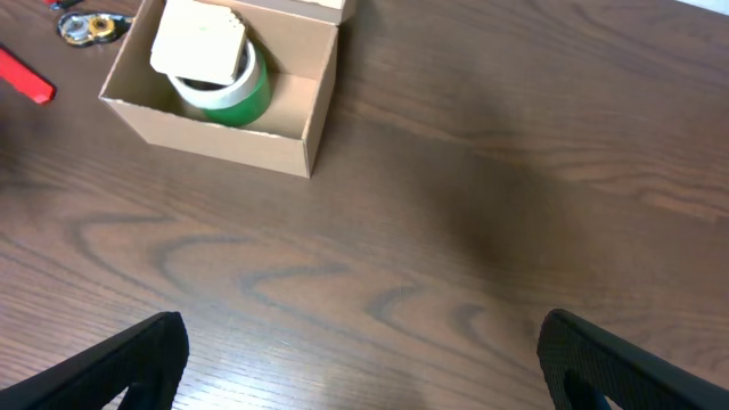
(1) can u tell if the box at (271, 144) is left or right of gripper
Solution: For the box at (271, 144), it's left.
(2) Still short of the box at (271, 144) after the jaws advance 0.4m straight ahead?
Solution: no
